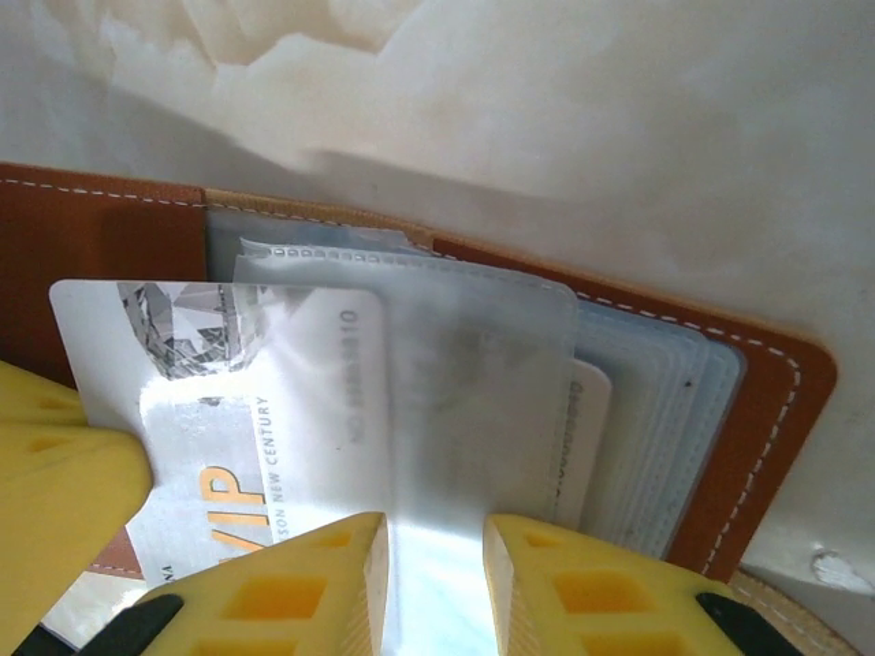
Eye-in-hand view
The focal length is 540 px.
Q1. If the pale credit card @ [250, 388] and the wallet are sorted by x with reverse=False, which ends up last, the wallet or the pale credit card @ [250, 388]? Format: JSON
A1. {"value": "the pale credit card"}

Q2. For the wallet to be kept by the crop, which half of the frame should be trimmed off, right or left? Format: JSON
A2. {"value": "right"}

